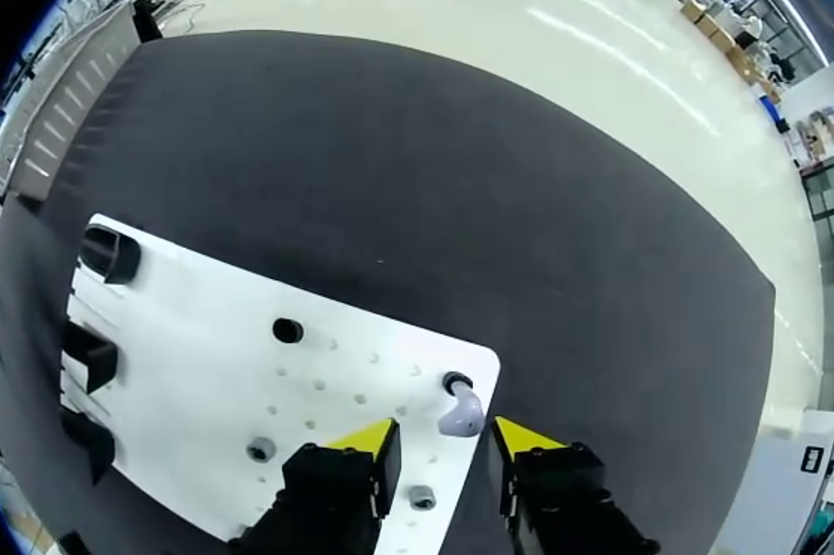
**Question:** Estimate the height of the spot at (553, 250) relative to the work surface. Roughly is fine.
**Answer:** ~0 millimeters.

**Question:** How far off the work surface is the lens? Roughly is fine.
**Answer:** ~152 millimeters.

